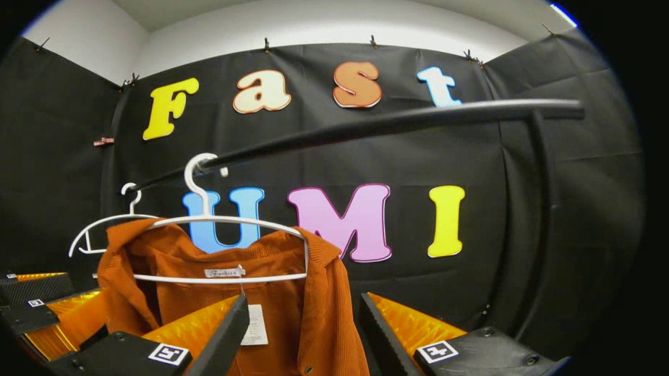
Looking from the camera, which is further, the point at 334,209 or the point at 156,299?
the point at 334,209

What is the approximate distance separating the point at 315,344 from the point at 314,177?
2.068 ft

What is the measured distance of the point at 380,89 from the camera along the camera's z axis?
918mm

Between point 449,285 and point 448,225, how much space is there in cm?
28.4

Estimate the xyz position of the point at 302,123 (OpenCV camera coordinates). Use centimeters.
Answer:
(-11.9, -28.9, 86.9)

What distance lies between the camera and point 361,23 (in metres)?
1.10

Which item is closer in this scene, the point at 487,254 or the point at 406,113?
the point at 406,113

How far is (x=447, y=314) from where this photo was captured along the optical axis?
769mm

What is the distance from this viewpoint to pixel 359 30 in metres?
1.09

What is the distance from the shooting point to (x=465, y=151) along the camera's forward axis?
86.4 centimetres

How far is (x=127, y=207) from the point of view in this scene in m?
0.71

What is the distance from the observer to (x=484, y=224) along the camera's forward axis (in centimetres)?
81.0

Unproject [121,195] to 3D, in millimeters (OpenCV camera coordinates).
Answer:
(-947, 30, 712)

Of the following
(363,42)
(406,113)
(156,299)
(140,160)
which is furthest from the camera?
(363,42)

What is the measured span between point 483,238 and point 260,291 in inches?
35.35

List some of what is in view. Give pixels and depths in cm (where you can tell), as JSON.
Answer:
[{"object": "plain white wall", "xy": [315, 19], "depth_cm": 109.8}, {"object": "dark clothes rail", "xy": [388, 120], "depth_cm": 17.5}, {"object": "dark upright post", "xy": [543, 218]}]

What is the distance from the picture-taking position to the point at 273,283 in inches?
12.15

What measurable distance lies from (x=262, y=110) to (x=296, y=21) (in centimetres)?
87.0
